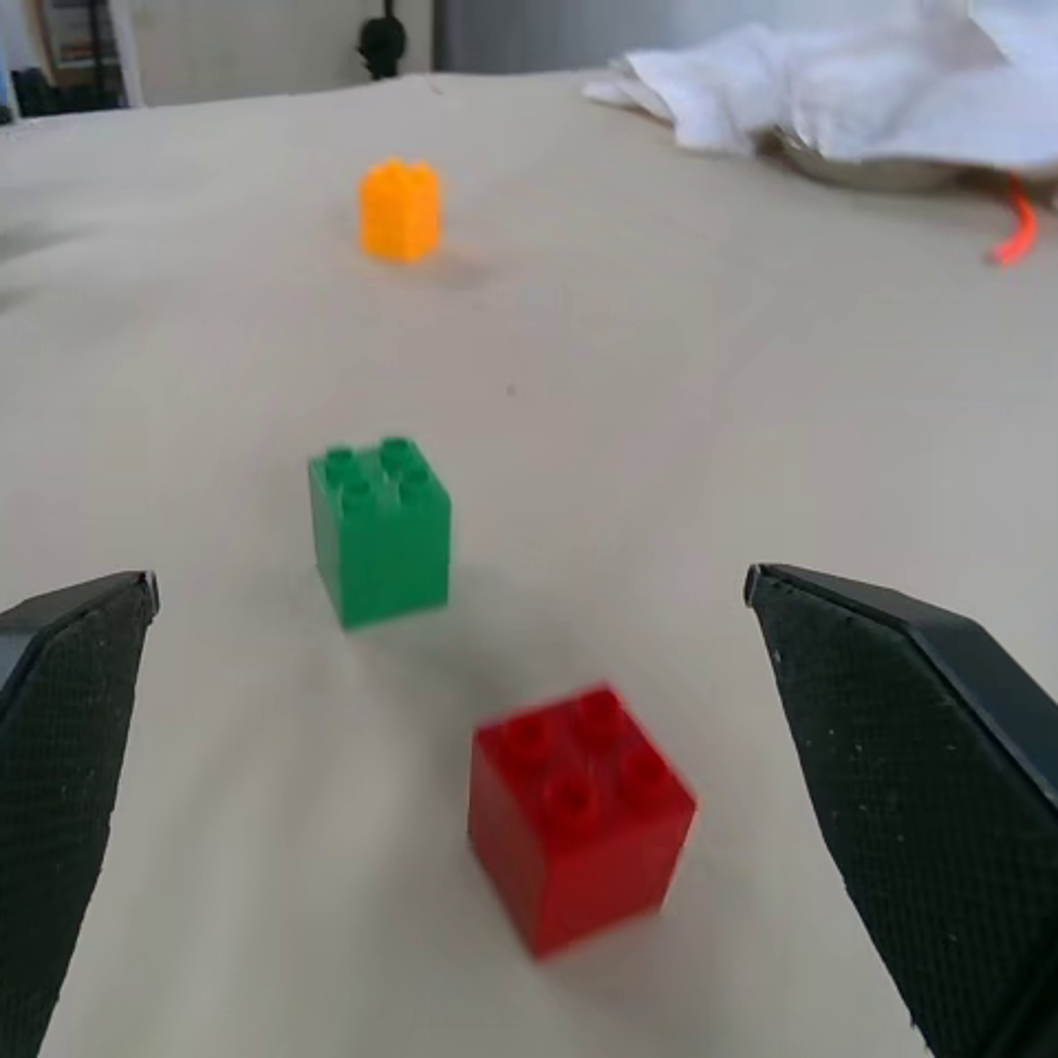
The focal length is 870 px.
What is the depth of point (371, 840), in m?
0.180
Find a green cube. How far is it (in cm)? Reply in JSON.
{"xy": [380, 532], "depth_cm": 21.6}
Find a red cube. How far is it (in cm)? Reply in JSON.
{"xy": [583, 814], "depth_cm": 14.3}
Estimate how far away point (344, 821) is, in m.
0.183
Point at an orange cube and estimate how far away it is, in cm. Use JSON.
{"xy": [402, 210], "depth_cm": 42.3}
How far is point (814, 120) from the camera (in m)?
0.557
